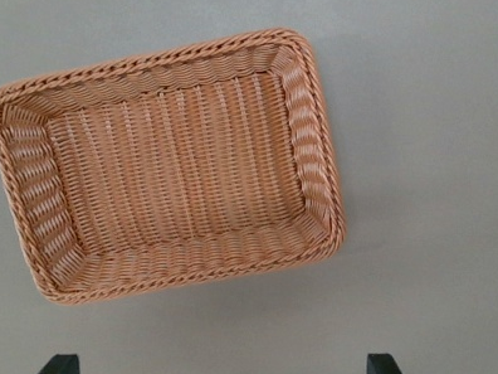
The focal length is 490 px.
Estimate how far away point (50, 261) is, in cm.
54.5
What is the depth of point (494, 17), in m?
0.536
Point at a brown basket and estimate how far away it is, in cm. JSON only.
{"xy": [177, 168], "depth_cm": 56.6}
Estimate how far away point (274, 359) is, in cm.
60.5
